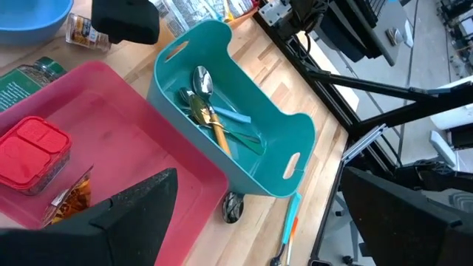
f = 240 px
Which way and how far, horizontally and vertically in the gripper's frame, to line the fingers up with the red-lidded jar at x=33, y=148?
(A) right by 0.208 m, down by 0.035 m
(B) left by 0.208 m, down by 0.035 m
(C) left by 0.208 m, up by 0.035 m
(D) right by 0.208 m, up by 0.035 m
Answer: B
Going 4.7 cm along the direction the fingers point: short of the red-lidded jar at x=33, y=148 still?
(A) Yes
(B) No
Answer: A
